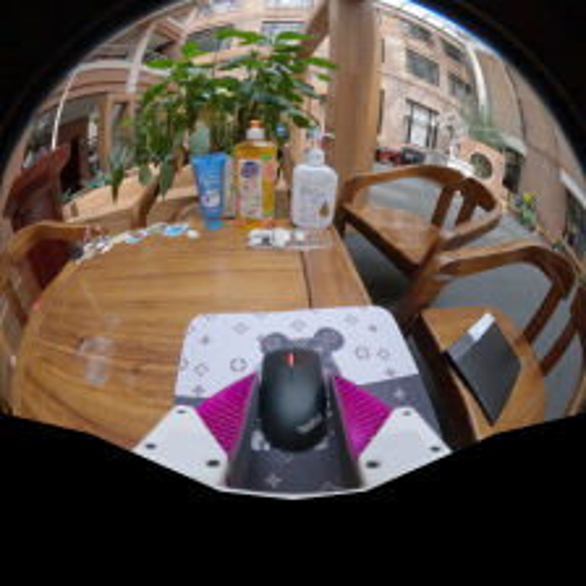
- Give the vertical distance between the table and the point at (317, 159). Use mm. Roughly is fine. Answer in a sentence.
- Its height is 146 mm.
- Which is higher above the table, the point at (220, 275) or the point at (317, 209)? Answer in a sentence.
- The point at (317, 209) is higher.
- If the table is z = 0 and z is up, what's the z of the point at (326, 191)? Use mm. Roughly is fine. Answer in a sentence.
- It's 87 mm up.
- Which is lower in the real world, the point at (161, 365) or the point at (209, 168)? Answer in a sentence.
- It's the point at (161, 365).
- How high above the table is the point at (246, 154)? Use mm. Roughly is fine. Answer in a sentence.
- Its height is 155 mm.
